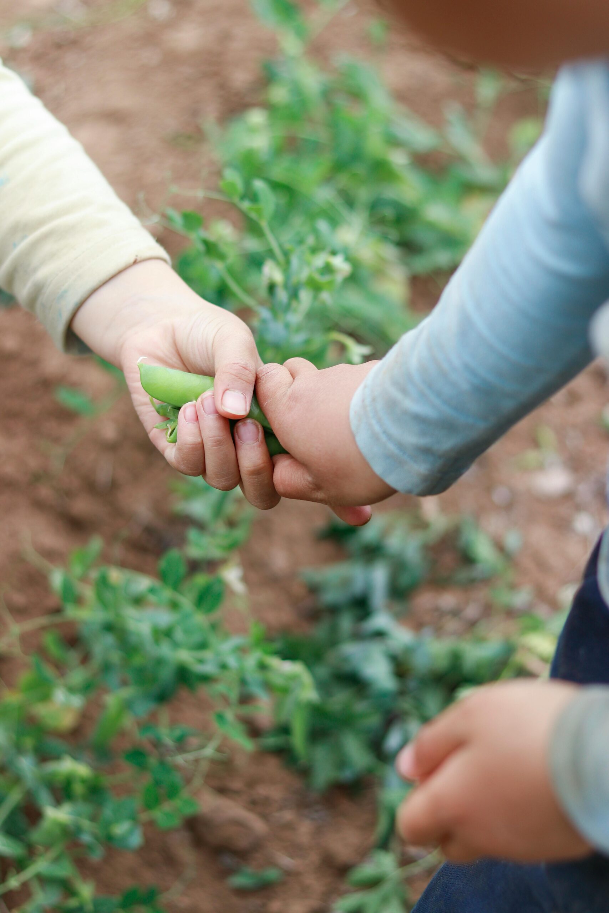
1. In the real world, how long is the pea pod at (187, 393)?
7.9 cm
